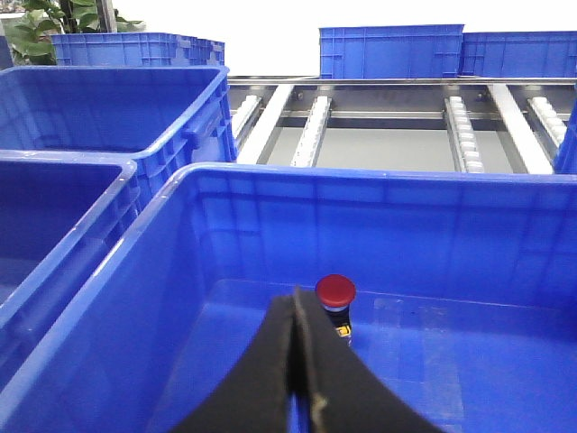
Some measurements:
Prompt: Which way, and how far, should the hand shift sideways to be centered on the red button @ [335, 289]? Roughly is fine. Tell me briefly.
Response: From here, 45 millimeters right.

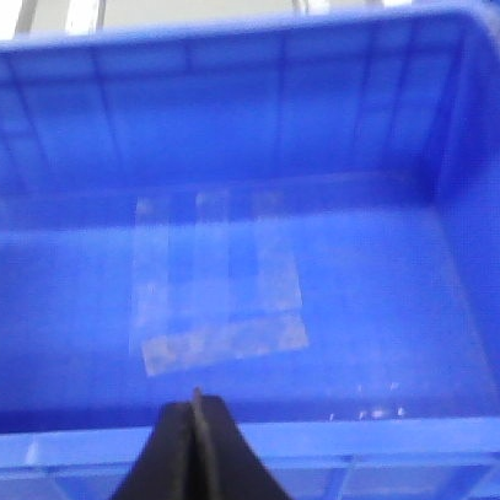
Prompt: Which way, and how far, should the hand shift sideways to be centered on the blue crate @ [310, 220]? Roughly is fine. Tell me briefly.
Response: From here, 108 millimeters right.

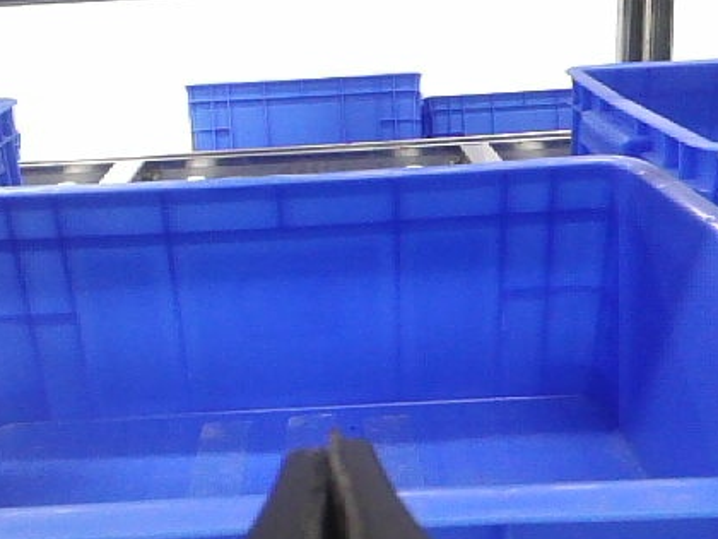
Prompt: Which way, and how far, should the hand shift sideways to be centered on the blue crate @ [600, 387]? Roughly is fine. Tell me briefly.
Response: From here, 179 millimeters right.

